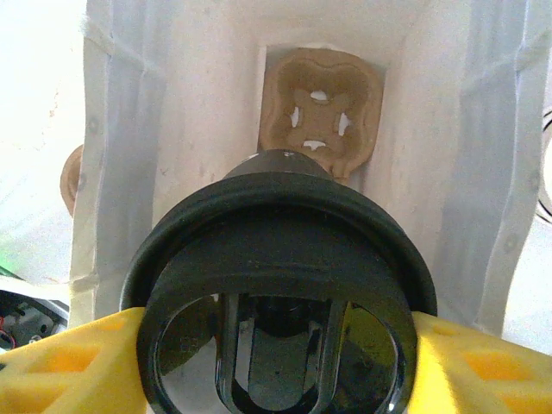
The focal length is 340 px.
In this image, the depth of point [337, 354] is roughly 0.075m.
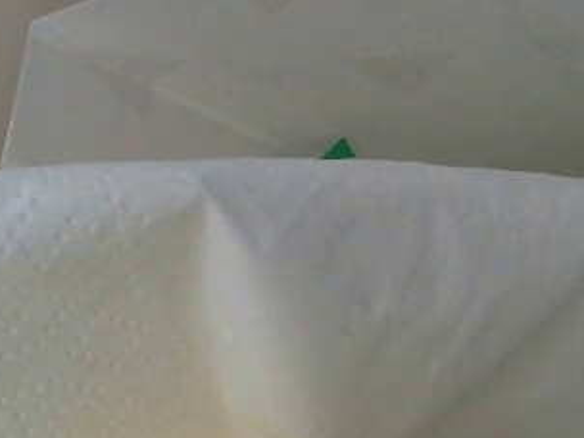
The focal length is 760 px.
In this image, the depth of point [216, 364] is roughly 0.090m.
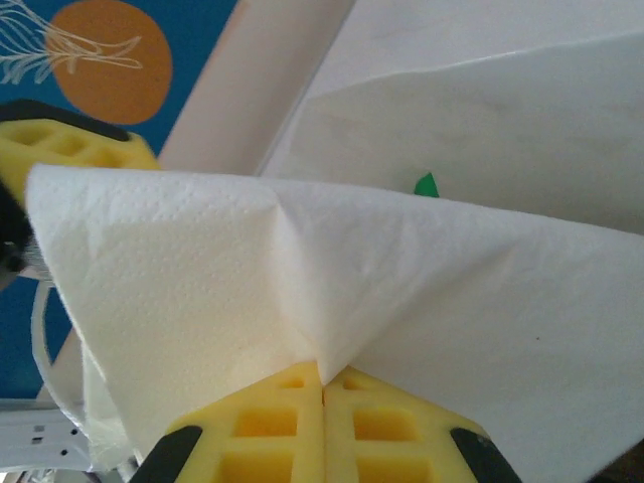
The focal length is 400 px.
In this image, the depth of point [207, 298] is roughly 0.086m.
